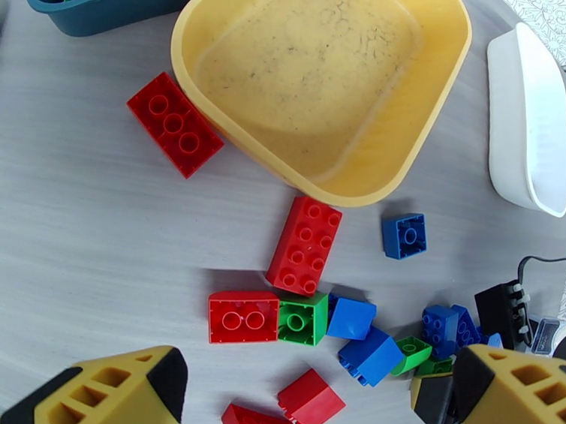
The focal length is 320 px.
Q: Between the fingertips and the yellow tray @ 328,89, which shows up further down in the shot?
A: the fingertips
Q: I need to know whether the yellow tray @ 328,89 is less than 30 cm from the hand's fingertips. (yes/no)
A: yes
